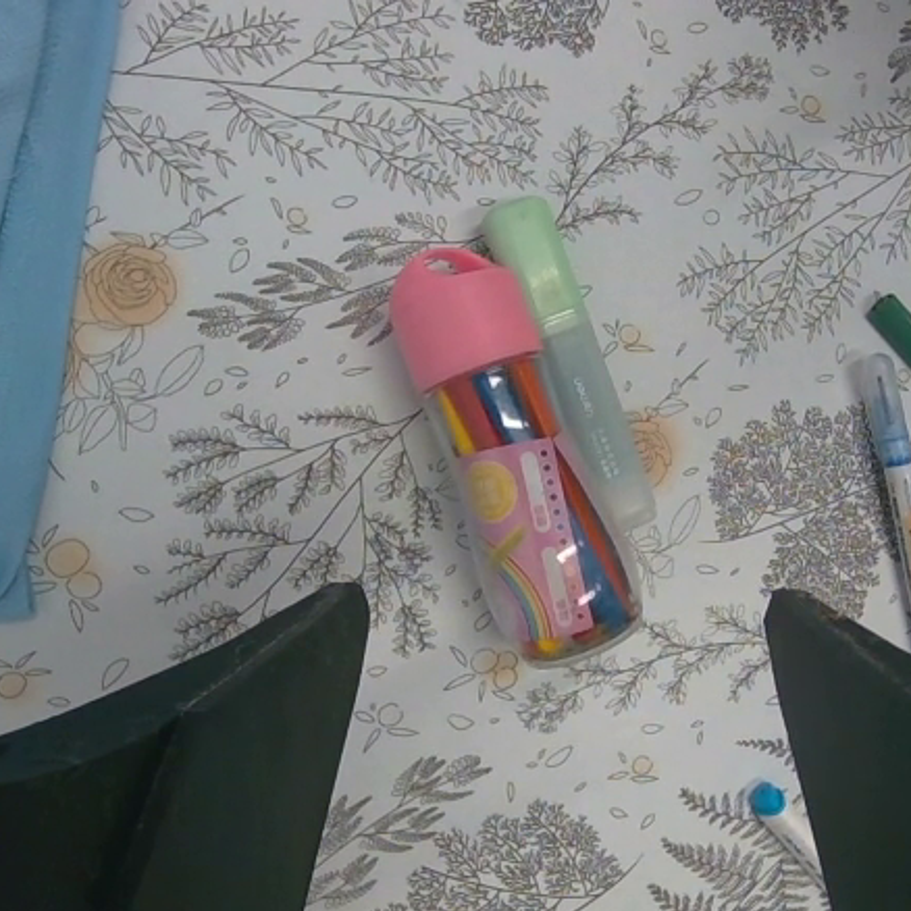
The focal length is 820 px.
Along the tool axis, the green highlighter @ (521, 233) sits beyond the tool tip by 15.9 centimeters.
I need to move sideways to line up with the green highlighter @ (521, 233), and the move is 1.7 centimeters left.
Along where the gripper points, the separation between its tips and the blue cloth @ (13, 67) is 16.6 centimeters.
